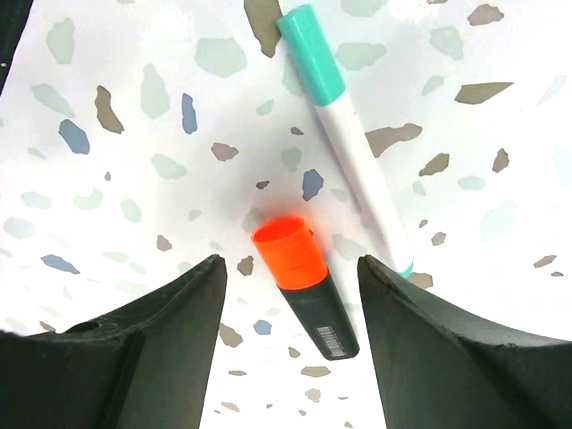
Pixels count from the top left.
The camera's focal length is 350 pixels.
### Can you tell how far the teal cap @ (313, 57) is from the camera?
The distance from the camera to the teal cap @ (313, 57) comes out to 115 millimeters.

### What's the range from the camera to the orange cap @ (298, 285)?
The scene depth at the orange cap @ (298, 285) is 169 millimeters.

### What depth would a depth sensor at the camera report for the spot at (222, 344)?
The picture puts the spot at (222, 344) at a depth of 237 millimeters.

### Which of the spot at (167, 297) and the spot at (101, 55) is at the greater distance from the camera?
Out of the spot at (167, 297) and the spot at (101, 55), the one further from the camera is the spot at (101, 55).

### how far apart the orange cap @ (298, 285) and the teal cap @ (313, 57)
Measured point to point, the orange cap @ (298, 285) and the teal cap @ (313, 57) are 101 millimeters apart.

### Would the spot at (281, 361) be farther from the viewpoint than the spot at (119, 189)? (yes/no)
Yes.

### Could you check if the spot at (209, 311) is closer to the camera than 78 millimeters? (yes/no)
No.

